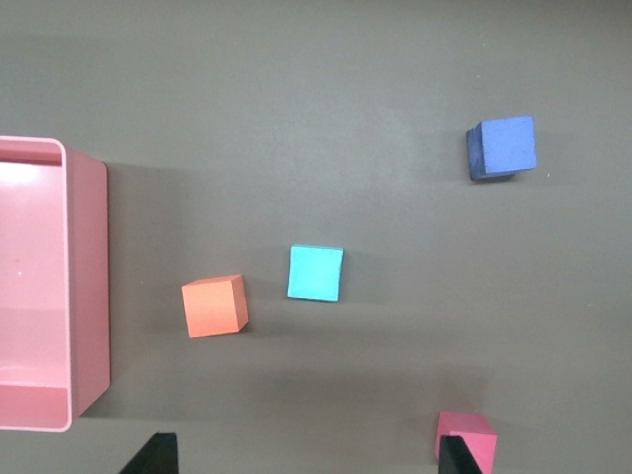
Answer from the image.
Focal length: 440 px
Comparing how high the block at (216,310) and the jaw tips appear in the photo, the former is higher.
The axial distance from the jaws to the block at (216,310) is 35.1 centimeters.
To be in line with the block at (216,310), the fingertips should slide 13.2 centimeters to the left.
